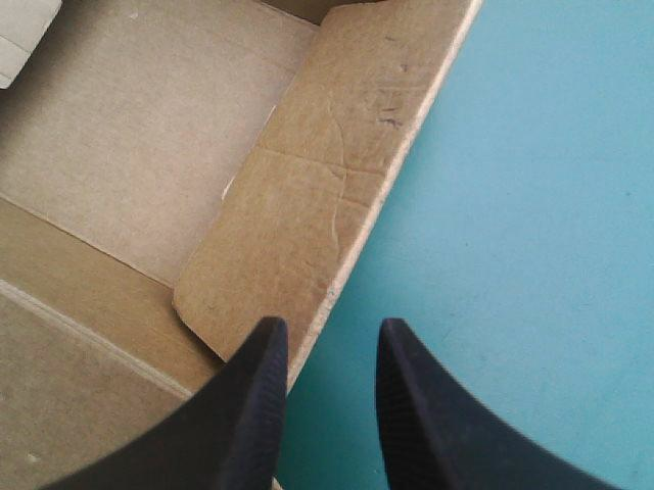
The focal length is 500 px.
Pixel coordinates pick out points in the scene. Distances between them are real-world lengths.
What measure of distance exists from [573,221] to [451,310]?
8.4cm

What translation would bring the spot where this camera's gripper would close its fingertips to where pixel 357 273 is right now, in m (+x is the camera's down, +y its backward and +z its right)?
(-0.003, -0.163, 0.016)

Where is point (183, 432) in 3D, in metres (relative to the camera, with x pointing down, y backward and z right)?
(0.030, -0.073, -0.020)

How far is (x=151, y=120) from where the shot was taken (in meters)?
0.298

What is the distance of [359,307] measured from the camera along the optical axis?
0.928ft

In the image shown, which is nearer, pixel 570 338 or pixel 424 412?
pixel 424 412

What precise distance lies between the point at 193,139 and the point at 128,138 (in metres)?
0.039

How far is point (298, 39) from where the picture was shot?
0.297m

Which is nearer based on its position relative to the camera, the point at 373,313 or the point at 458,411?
the point at 458,411

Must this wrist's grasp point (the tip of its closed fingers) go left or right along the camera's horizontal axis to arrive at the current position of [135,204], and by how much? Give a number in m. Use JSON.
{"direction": "left", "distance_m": 0.111}

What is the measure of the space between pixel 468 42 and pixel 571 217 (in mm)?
117

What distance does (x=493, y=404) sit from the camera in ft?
0.890

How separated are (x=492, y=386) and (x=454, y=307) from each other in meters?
0.045

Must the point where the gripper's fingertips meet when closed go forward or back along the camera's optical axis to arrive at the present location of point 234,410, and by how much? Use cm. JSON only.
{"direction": "back", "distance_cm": 4.3}

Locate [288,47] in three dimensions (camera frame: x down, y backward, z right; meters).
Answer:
(-0.102, -0.297, -0.022)

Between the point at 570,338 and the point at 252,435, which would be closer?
the point at 252,435

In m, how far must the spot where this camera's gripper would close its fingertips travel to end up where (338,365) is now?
0.165

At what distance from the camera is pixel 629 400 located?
0.873 feet

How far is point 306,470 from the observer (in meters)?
0.274

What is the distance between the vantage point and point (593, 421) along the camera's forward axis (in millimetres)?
266

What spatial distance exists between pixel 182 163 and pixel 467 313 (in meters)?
0.182

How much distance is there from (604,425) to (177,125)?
285 millimetres

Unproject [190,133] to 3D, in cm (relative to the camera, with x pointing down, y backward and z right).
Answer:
(-5.1, -29.5, -7.9)

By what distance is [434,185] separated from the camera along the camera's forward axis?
28.8 cm

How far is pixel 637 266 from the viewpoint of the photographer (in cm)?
27.4
